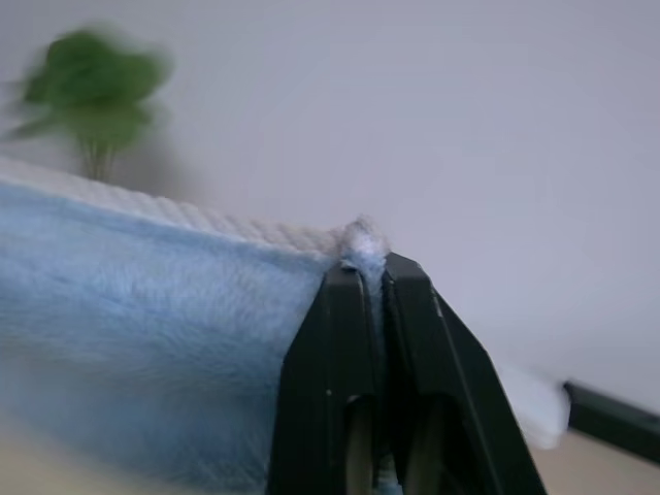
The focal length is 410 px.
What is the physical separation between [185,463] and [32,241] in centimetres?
7.6

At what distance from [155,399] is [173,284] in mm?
27

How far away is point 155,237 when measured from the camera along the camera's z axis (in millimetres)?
108

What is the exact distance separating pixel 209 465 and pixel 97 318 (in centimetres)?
4.7

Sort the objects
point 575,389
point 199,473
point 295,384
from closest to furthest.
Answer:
point 295,384 < point 199,473 < point 575,389

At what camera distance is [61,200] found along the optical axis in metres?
0.12

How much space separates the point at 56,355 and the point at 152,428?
0.108 feet

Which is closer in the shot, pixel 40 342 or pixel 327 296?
pixel 327 296

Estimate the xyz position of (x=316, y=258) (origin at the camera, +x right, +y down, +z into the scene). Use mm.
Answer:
(-2, 3, 98)

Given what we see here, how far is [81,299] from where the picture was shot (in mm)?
104

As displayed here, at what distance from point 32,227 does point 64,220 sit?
0.01 meters

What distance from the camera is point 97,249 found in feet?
0.36

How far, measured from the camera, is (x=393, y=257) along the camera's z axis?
8.9cm

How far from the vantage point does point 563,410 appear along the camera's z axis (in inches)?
17.23

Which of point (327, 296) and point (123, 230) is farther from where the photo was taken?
point (123, 230)

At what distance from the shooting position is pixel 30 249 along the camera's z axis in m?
0.11

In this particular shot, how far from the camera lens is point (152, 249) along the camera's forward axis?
0.11m

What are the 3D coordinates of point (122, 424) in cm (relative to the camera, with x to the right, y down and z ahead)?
(-4.8, 4.2, 9.5)

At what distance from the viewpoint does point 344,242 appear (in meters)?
0.09

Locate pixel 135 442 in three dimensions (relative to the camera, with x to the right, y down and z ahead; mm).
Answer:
(-44, 45, 93)

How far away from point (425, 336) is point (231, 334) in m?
0.05

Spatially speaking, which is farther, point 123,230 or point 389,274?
point 123,230

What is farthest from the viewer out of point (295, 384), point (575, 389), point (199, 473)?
point (575, 389)
